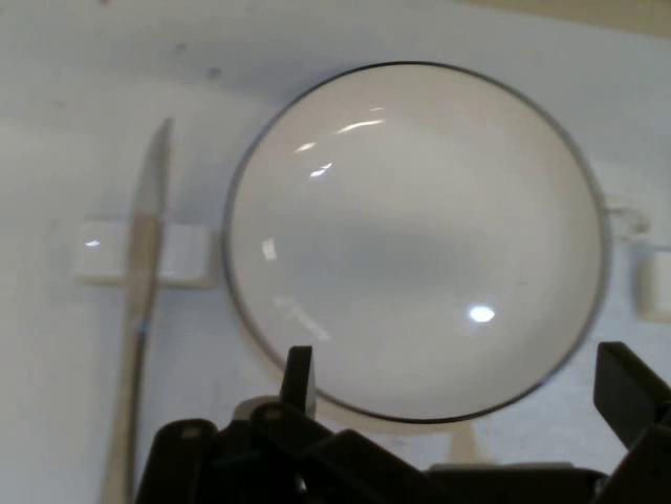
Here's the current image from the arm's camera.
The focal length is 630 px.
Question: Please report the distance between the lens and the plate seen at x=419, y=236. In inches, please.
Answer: Close to 13.3 inches.

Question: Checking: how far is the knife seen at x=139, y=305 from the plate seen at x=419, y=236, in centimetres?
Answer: Just about 15.4 centimetres.

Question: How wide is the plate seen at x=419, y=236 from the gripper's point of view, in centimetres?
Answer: Somewhere near 18.9 centimetres.

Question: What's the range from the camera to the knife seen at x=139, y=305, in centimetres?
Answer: About 34.0 centimetres.

